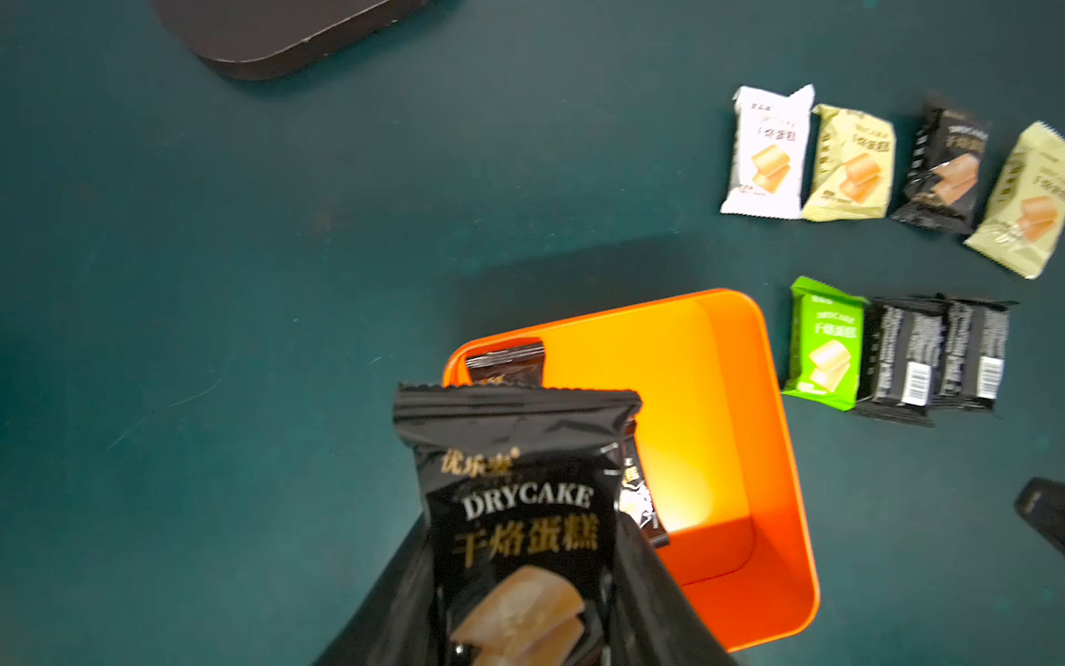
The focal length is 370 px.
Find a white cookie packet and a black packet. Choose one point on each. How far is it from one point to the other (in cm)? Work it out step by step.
White cookie packet: at (771, 116), depth ≈ 26.0 cm
Black packet: at (904, 322), depth ≈ 25.4 cm
Gap across the image ≈ 16.0 cm
Depth gap = 26.0 − 25.4 = 0.6 cm
Distance = √(gap across the image² + depth gap²) = √(16.0² + 0.6²) = 16.0 cm
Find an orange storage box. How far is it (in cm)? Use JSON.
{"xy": [682, 350], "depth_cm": 26.1}
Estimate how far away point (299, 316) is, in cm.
25.6
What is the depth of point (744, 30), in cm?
27.5
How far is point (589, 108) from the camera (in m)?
0.27
